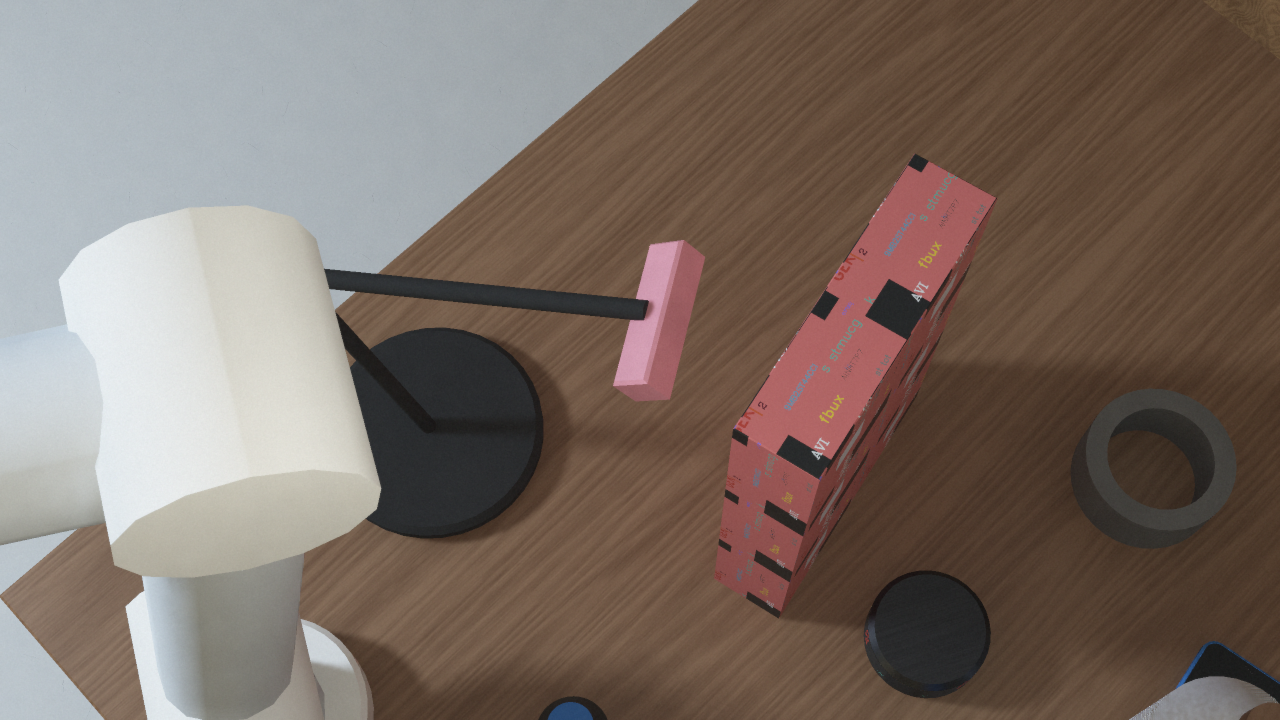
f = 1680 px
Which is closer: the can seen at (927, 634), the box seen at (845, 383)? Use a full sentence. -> For the can seen at (927, 634) versus the box seen at (845, 383), closer to the camera is the box.
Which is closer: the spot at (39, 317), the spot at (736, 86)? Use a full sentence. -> For the spot at (39, 317) versus the spot at (736, 86), closer to the camera is the spot at (736, 86).
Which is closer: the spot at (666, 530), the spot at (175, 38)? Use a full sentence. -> For the spot at (666, 530) versus the spot at (175, 38), closer to the camera is the spot at (666, 530).
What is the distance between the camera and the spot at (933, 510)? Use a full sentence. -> In this image, the depth of the spot at (933, 510) is roughly 1.23 m.
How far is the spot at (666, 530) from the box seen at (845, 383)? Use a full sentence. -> The Euclidean distance from the spot at (666, 530) to the box seen at (845, 383) measures 0.34 m.
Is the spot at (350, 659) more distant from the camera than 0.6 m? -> Yes.
